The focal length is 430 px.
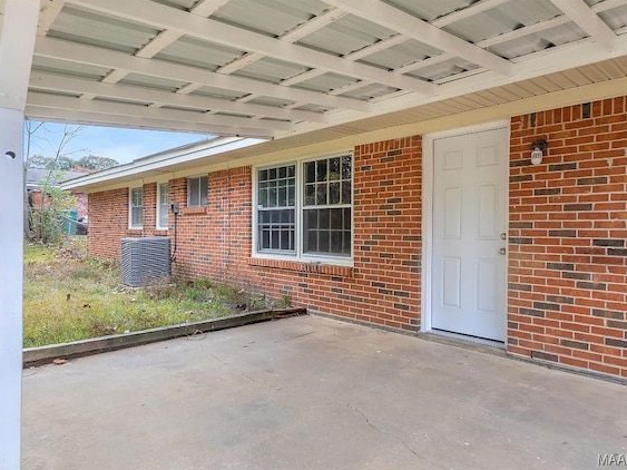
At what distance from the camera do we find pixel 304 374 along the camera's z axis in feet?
12.4

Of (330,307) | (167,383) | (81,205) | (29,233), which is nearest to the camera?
(167,383)

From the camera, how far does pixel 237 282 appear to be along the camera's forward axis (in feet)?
25.0

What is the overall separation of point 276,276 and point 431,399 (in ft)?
13.1

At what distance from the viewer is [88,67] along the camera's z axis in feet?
11.1

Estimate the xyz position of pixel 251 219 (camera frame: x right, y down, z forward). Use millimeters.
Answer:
(-1085, -262, 7432)

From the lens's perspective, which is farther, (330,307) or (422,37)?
(330,307)

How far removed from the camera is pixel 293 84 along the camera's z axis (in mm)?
3824

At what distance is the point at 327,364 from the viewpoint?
13.3ft

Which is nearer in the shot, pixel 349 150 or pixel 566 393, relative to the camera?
pixel 566 393

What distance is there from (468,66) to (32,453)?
4.10 metres

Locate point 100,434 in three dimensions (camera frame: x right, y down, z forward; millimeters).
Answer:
(-1358, 1276, 2727)

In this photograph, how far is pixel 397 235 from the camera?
5.20 m

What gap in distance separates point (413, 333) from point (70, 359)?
367 centimetres

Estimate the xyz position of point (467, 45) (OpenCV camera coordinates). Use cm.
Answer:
(109, -134, 302)

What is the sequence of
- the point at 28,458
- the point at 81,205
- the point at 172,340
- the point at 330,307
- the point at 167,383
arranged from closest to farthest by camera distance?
1. the point at 28,458
2. the point at 167,383
3. the point at 172,340
4. the point at 330,307
5. the point at 81,205

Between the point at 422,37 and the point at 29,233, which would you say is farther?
the point at 29,233

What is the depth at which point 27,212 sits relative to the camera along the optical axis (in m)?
17.2

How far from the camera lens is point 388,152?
5290 mm

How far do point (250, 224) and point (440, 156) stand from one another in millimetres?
3691

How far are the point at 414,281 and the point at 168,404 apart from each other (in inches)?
118

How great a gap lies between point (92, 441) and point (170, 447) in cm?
51

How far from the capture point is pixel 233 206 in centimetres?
779
